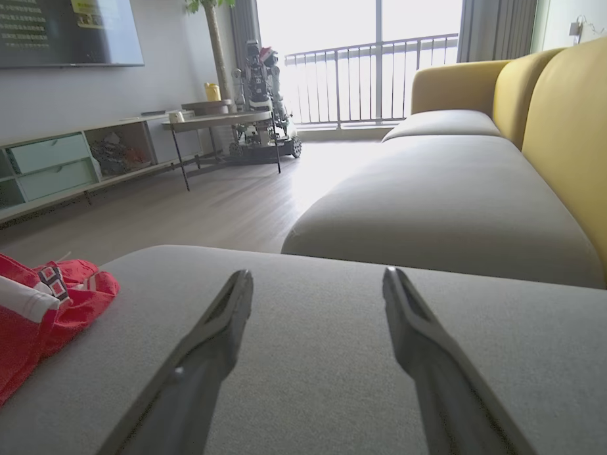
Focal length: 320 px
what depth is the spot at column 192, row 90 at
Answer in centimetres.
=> Around 281.7 cm.
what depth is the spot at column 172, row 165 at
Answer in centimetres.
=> The spot at column 172, row 165 sits about 274.3 cm away.
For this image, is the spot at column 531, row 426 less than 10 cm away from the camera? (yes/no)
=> No.
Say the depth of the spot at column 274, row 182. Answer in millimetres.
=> Depth: 2105 mm.
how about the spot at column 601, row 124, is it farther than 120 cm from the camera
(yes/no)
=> No.
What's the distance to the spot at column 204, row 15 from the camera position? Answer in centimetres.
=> I'd say 281.4 cm.
